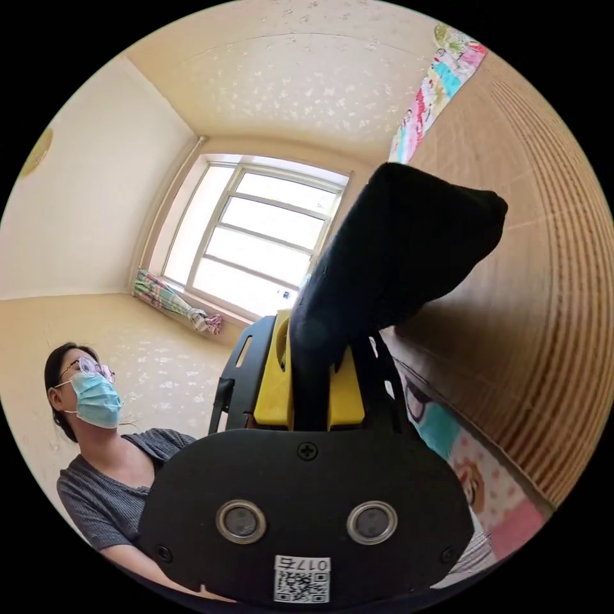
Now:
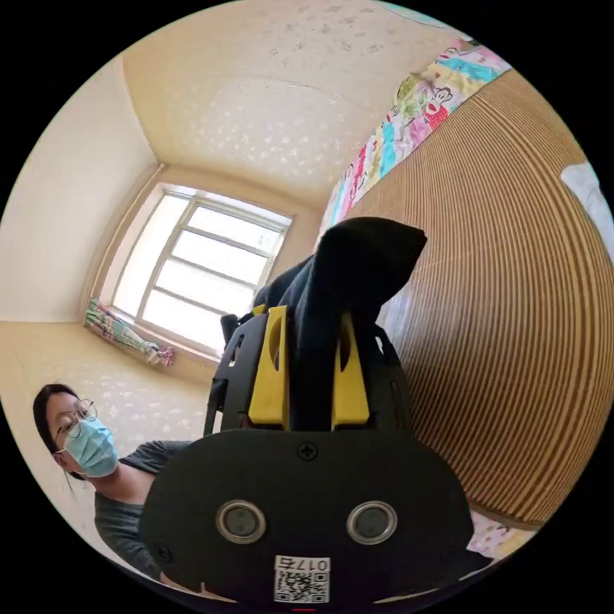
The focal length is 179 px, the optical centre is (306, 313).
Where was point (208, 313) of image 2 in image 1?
[261, 280]
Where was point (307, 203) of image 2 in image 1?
[364, 159]
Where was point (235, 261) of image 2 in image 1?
[288, 224]
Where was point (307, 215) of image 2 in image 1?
[365, 171]
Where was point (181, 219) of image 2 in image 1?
[229, 186]
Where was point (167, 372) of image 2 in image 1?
[214, 339]
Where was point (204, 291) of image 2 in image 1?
[255, 257]
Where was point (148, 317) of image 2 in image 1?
[198, 285]
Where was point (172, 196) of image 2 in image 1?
[217, 166]
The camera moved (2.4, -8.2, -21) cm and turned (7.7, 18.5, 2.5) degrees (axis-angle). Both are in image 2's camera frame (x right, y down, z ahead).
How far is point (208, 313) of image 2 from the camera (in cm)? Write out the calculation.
Same point in image 1: (261, 280)
Lens distortion: too large to triangulate
Depth by eye ≈ 186.3 cm
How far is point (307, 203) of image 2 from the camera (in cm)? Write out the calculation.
Same point in image 1: (364, 159)
Lens distortion: too large to triangulate
Depth by eye ≈ 195.2 cm
